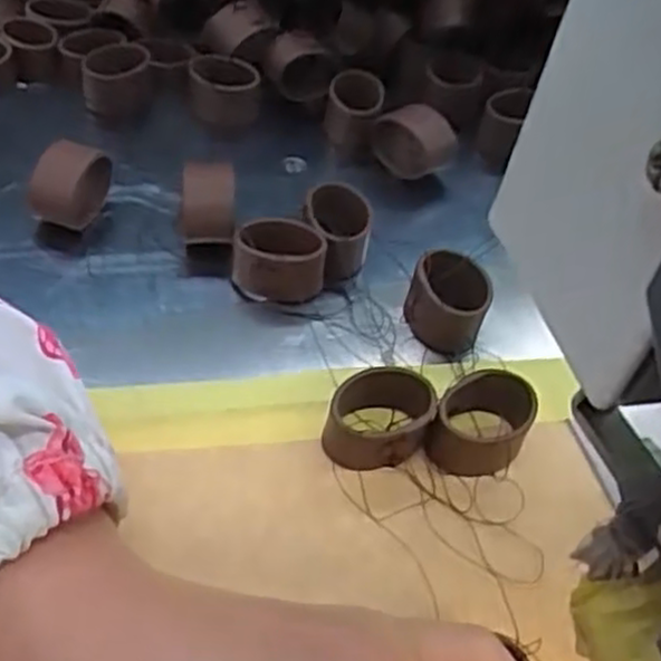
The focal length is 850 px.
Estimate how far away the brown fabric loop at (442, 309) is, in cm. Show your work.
Opposite edges: (466, 256), (429, 349)
Real size ≈ 3.3 cm
Apparent size = √((466 - 429)² + (349 - 256)²) = 100 px
Distance from the camera = focal length × real size / apparent size = 850 × 3.3 / 100 = 28.1 cm
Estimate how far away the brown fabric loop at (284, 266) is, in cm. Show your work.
Opposite edges: (231, 261), (325, 261)
Real size ≈ 3.2 cm
Apparent size = 325 - 231 = 94 px
Distance from the camera = focal length × real size / apparent size = 850 × 3.2 / 94 = 28.9 cm
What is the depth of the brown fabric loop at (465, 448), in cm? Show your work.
Opposite edges: (431, 423), (533, 423)
Real size ≈ 3.0 cm
Apparent size = 533 - 431 = 102 px
Distance from the camera = focal length × real size / apparent size = 850 × 3.0 / 102 = 25.0 cm
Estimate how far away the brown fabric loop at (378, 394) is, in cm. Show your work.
Opposite edges: (326, 418), (433, 418)
Real size ≈ 3.2 cm
Apparent size = 433 - 326 = 107 px
Distance from the camera = focal length × real size / apparent size = 850 × 3.2 / 107 = 25.4 cm
